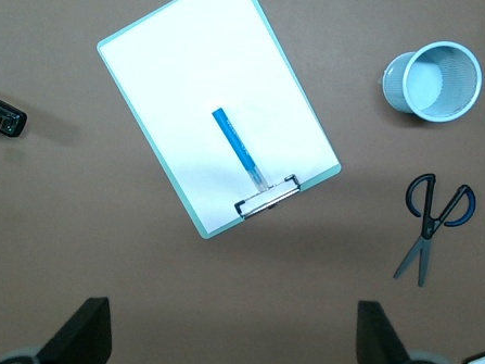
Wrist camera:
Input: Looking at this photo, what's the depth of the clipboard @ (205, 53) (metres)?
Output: 0.566
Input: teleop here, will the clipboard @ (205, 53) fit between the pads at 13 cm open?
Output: no
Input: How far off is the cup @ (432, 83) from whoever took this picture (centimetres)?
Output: 55.4
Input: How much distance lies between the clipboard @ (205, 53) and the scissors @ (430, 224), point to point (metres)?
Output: 0.389
